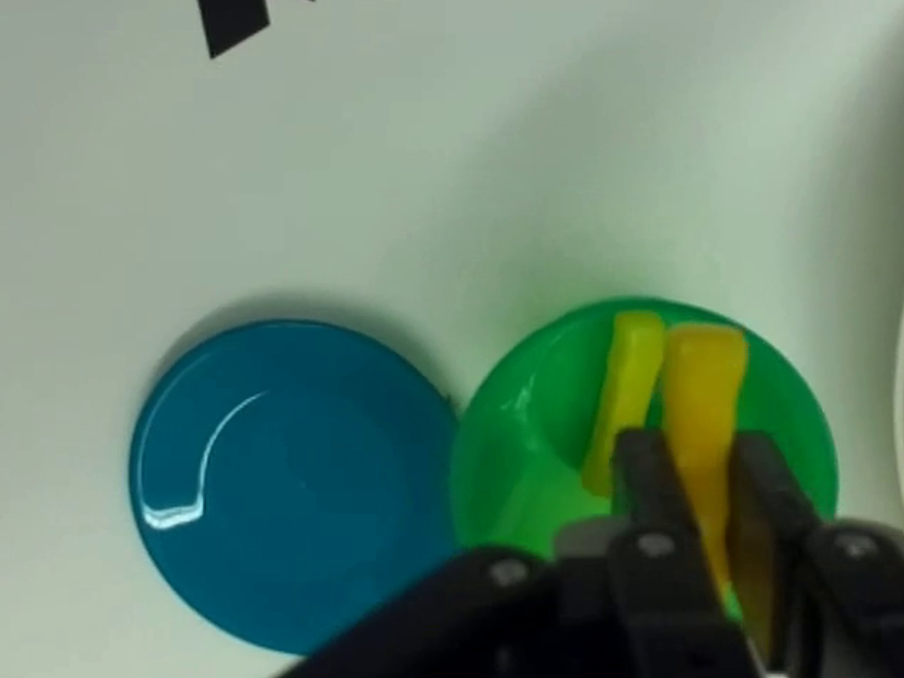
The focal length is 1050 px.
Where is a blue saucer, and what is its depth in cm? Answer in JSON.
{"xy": [291, 455], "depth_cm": 29.6}
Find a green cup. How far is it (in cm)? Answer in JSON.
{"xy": [525, 426], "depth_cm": 21.6}
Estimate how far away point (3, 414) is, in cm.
30.8
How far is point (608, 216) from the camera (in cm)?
28.0
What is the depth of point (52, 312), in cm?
29.9
